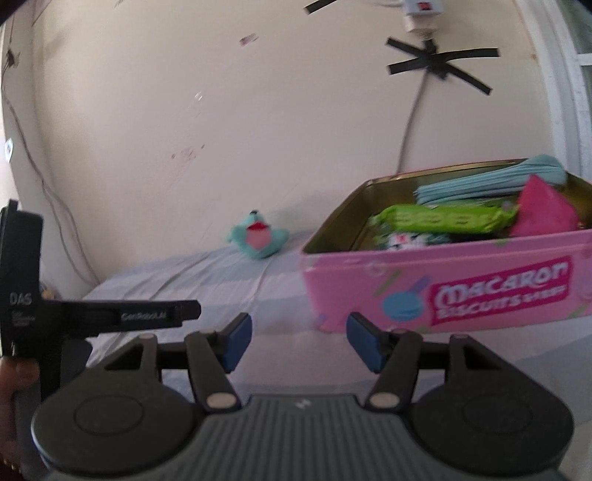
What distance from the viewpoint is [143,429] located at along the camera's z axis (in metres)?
0.04

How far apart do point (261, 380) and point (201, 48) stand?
580 mm

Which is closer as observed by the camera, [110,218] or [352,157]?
[352,157]

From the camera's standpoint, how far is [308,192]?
0.51m

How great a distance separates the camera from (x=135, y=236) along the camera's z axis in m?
0.66

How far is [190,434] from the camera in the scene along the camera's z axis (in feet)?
0.15

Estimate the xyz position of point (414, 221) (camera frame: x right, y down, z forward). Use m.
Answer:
(0.095, -0.031, 0.224)

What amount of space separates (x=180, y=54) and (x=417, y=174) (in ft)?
1.72

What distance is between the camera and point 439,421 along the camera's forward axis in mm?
46

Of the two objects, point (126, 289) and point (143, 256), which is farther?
point (143, 256)

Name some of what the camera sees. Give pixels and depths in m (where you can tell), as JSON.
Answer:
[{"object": "tin", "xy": [370, 290], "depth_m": 0.190}, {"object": "green packet", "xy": [440, 218], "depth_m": 0.210}, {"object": "pink packet", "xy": [544, 211]}, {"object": "light blue pouch", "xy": [492, 183], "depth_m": 0.245}]

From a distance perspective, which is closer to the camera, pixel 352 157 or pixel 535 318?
pixel 535 318

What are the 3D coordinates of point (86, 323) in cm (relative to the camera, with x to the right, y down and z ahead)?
(-13.5, 4.1, 12.9)

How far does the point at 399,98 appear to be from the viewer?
396mm

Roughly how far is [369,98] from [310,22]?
0.18m

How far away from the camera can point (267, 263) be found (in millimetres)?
416

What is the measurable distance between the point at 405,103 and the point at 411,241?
0.31m

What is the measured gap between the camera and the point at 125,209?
0.63m
